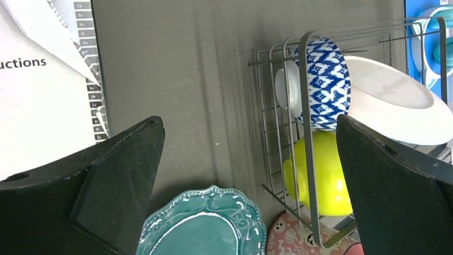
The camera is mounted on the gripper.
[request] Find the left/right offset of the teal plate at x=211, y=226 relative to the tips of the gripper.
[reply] 0.044 m left
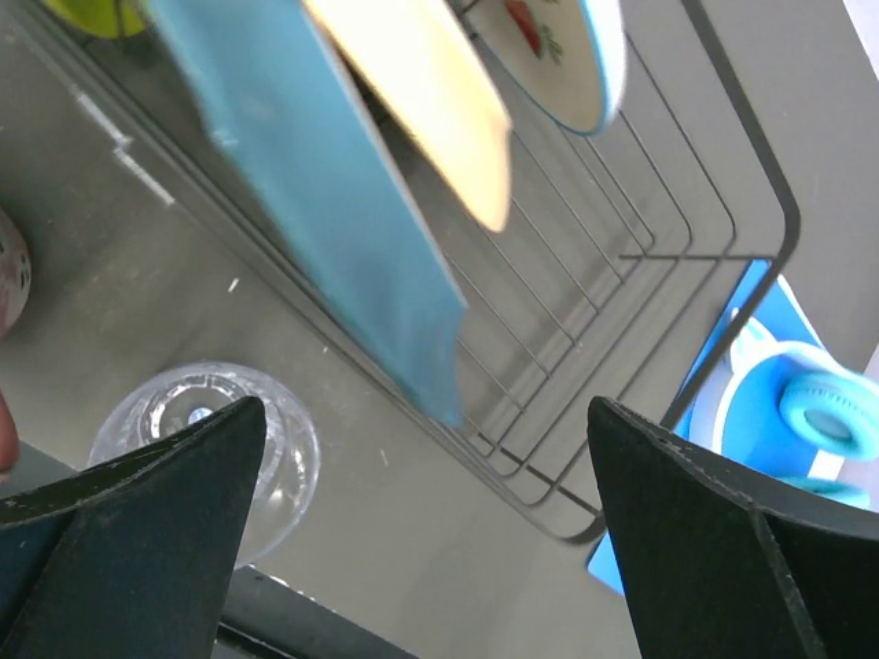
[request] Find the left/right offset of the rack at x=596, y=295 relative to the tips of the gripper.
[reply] 0.122 m right
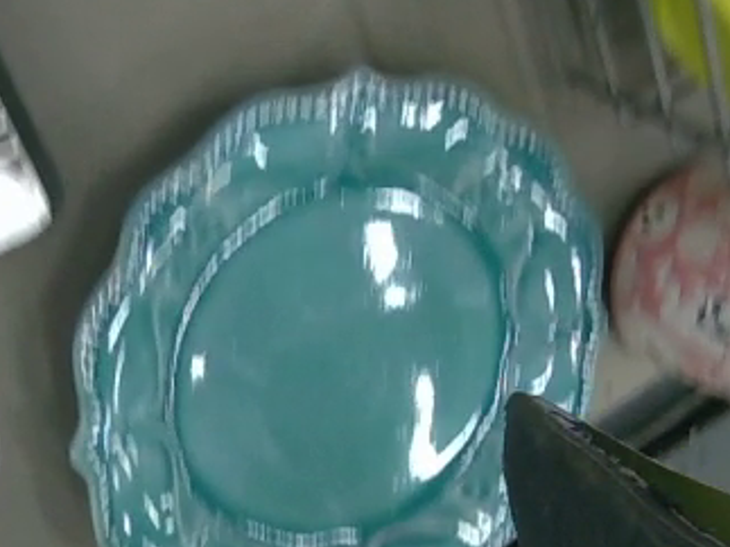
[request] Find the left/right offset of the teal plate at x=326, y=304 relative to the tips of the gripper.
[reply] 0.028 m right
